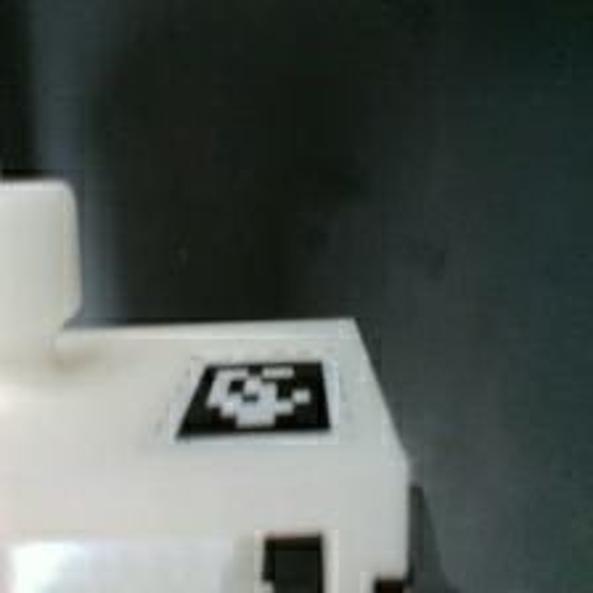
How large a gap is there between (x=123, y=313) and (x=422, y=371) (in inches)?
3.71

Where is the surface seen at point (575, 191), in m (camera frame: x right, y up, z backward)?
(0.077, 0.016, -0.118)

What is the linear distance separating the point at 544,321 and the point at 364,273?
0.176 ft

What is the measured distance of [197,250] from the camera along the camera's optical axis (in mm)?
127

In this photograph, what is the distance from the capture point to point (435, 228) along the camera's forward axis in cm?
12.2

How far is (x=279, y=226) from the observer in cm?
12.4

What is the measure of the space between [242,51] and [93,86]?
4.4 centimetres

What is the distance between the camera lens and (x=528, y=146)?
116mm

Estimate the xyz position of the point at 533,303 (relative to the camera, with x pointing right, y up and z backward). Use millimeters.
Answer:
(68, -2, -124)

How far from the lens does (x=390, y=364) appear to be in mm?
130

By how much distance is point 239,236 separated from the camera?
0.126m

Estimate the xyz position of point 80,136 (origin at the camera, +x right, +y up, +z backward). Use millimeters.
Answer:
(-65, 26, -123)

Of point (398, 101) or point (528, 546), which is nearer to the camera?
point (398, 101)

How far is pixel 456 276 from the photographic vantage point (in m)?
0.124

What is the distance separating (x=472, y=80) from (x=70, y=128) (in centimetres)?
11.5

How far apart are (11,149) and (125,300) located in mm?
41

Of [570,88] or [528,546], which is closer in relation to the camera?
[570,88]

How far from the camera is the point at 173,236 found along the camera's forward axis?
0.127 meters

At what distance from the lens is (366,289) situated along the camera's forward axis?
12.6 centimetres

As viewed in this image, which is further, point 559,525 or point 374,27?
point 559,525

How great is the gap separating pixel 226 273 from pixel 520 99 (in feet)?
0.288
